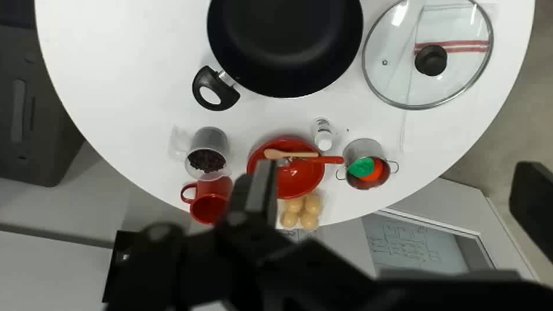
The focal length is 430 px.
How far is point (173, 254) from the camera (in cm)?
9.9
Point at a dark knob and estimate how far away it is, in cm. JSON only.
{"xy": [432, 55], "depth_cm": 79.9}
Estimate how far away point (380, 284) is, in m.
0.088
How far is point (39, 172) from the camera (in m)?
1.425
